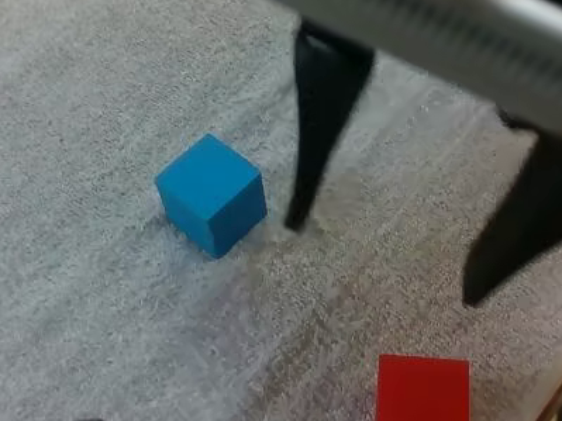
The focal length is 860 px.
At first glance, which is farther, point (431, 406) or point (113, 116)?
point (113, 116)

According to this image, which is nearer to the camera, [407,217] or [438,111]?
[407,217]

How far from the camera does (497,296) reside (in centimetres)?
42.4

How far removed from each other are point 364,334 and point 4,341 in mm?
180

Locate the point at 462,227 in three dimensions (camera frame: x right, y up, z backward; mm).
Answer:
(95, -9, -446)

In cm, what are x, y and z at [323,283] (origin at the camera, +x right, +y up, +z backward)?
(2.2, -3.7, -43.6)

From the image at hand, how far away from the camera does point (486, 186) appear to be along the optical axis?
0.46 meters

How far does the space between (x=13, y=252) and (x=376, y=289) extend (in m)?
0.19

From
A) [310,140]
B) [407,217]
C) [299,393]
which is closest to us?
[310,140]

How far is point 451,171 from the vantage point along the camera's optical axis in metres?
0.47

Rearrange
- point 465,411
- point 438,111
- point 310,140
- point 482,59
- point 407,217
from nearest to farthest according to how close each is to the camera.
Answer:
point 482,59 < point 310,140 < point 465,411 < point 407,217 < point 438,111

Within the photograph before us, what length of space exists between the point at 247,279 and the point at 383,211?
0.08 meters

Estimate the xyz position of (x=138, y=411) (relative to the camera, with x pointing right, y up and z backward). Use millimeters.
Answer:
(-67, -96, -409)

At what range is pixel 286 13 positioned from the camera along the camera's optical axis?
540mm

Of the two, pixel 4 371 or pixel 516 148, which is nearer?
pixel 4 371

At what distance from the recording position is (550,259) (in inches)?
17.01

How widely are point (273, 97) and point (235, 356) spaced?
0.534 ft

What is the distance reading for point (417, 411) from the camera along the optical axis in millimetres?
333

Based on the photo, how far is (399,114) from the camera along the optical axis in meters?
0.49

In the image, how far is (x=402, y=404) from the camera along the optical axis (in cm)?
33.5

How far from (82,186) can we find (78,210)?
0.051 ft

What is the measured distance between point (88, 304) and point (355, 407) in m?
0.15

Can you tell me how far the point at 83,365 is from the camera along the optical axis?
0.42 m
